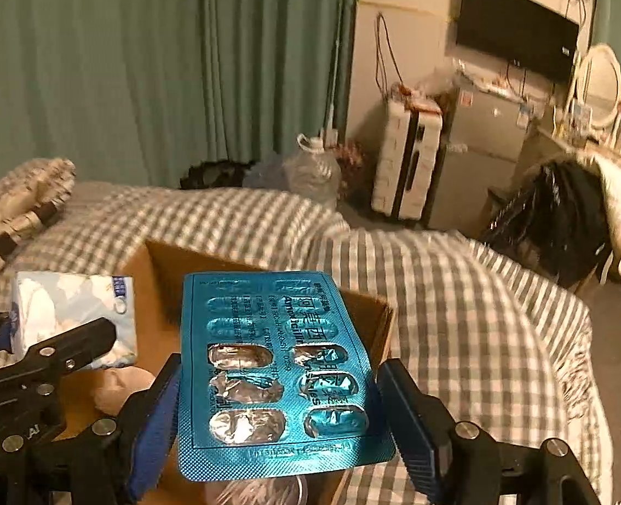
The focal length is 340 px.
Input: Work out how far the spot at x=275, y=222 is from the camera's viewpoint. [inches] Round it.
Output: 17 in
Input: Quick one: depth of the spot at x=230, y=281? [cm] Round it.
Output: 14 cm
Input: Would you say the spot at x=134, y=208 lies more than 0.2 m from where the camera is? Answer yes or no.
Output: yes
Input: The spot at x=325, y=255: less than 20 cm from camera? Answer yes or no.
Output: no
